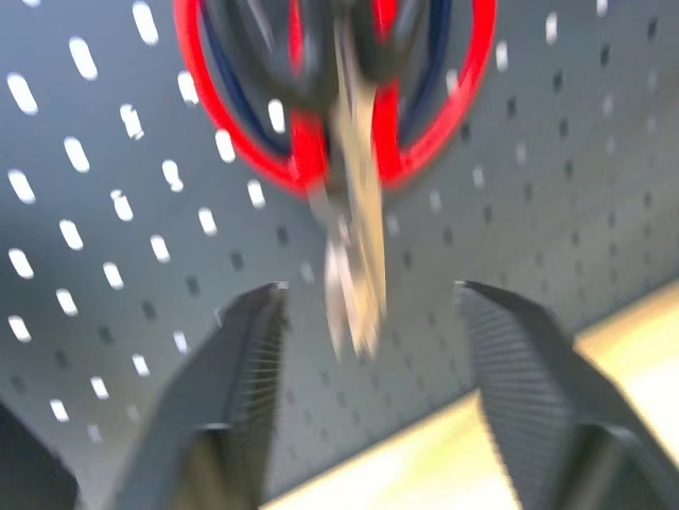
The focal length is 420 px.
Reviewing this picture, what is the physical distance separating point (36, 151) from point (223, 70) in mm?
72

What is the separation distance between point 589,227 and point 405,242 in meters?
0.115

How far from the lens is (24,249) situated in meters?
0.159

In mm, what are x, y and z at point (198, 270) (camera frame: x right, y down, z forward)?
(-61, 6, 182)

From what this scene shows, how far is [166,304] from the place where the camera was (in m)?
0.188

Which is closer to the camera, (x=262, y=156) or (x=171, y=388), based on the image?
(x=171, y=388)

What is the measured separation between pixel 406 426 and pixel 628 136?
0.219m

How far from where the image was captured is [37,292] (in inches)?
6.72

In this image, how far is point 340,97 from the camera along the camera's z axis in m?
0.112

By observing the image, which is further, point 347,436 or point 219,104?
point 347,436

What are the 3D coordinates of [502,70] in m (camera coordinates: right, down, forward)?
(0.067, -0.077, 0.171)

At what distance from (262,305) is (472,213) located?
147mm

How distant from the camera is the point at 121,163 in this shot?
5.93 inches

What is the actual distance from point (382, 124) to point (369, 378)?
166mm

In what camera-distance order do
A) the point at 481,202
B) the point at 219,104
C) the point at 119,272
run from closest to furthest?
the point at 219,104, the point at 119,272, the point at 481,202

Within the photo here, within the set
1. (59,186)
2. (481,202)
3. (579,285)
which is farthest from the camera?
(579,285)

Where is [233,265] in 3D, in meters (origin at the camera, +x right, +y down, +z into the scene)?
(-0.046, 0.004, 0.185)

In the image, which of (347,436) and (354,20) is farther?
(347,436)

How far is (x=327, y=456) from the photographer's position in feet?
0.935

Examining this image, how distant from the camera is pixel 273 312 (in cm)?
8.6

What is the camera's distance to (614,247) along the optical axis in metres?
0.250

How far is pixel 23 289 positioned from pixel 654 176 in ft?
1.027

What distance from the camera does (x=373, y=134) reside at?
13.9 cm
